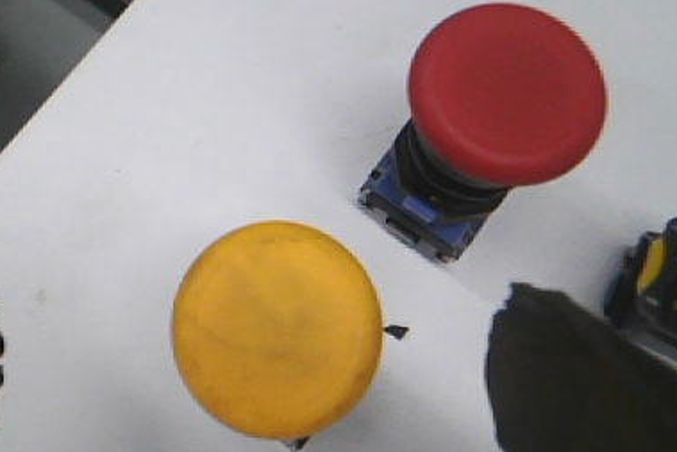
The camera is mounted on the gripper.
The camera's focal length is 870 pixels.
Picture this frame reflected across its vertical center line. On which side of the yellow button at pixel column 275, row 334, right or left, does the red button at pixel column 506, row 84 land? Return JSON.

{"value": "left"}

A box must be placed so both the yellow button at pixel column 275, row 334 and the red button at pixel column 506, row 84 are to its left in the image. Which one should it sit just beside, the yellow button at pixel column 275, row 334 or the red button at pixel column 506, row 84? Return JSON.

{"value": "the red button"}

